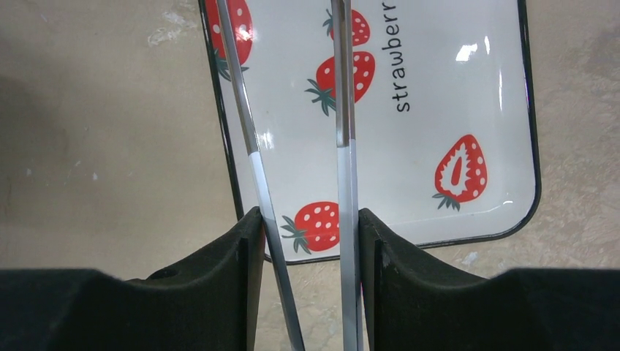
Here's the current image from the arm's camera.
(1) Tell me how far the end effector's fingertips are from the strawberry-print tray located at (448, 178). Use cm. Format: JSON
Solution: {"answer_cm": 18.2}
